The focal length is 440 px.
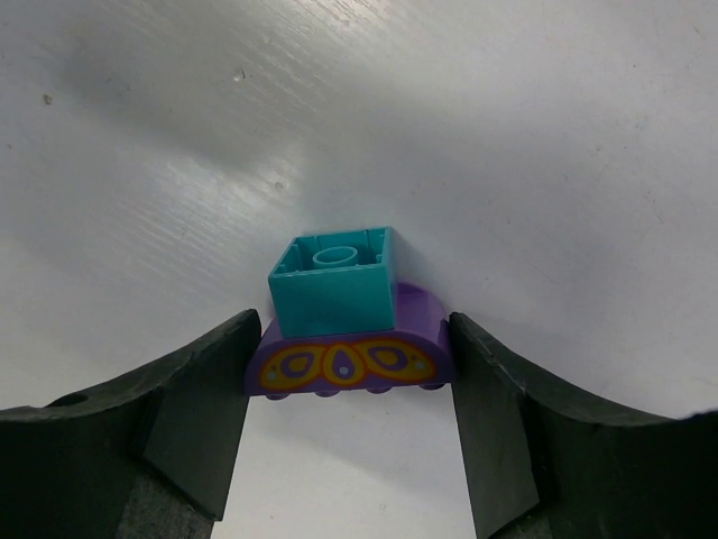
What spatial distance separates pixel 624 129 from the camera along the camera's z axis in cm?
12.2

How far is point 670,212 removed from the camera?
13.0cm

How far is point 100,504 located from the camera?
65mm

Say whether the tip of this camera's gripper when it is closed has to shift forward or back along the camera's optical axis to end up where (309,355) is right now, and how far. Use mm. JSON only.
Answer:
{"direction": "back", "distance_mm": 31}

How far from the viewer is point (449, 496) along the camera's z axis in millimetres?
182

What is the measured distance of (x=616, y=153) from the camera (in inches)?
4.91

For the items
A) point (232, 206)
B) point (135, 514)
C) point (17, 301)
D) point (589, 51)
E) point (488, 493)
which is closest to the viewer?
point (135, 514)

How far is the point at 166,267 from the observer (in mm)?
152

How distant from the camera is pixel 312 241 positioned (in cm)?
14.0

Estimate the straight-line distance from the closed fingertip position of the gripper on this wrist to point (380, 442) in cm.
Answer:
5.8

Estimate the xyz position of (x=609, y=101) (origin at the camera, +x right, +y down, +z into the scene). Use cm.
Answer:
(6.6, -4.5, 12.0)

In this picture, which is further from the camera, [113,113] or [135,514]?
[113,113]

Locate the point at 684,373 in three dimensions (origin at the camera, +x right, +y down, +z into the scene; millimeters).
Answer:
(109, 37, 150)

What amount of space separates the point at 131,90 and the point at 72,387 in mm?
123

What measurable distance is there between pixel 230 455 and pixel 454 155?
105 mm

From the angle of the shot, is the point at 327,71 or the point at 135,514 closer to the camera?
the point at 135,514

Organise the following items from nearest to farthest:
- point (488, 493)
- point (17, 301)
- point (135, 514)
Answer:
point (135, 514) < point (488, 493) < point (17, 301)

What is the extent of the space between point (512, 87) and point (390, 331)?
75 mm

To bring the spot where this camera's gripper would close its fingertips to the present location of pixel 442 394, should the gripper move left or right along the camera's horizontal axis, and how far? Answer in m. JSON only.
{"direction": "right", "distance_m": 0.033}

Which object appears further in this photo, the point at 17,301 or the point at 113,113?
the point at 17,301

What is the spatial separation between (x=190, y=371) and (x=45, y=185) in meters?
0.10

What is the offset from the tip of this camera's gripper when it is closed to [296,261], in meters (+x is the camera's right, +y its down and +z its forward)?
(-0.016, -0.020, -0.015)

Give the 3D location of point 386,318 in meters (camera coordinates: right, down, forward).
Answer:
(0.005, 0.013, 0.115)

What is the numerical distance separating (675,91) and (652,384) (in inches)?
3.82

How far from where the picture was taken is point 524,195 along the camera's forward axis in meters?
0.13

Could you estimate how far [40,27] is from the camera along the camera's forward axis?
0.13 metres

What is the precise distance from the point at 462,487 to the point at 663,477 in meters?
0.15
